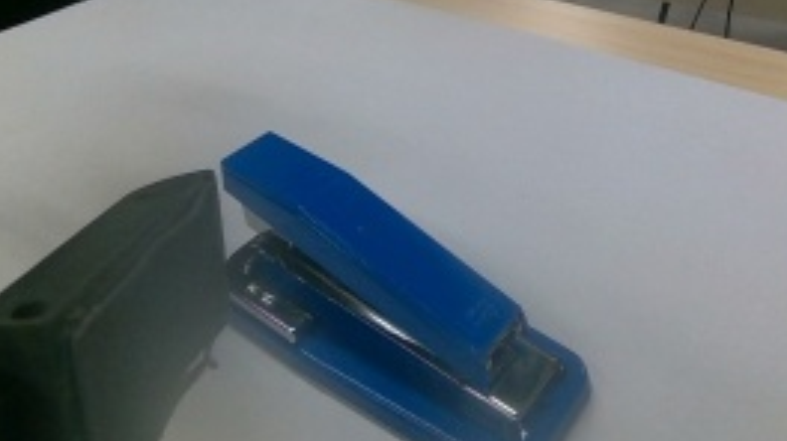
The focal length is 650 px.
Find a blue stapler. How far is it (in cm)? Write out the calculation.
Position in the image: (368, 308)
Opposite edges: (255, 224), (558, 440)
Size in pixels = √((558 - 255)² + (440 - 224)²) = 372 px
Actual size ≈ 12.5 cm
Distance = focal length · actual size / size in pixels = 650 · 12.5 / 372 = 21.8 cm
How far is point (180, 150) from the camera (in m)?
0.326
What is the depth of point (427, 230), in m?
0.271
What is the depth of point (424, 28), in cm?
42.7
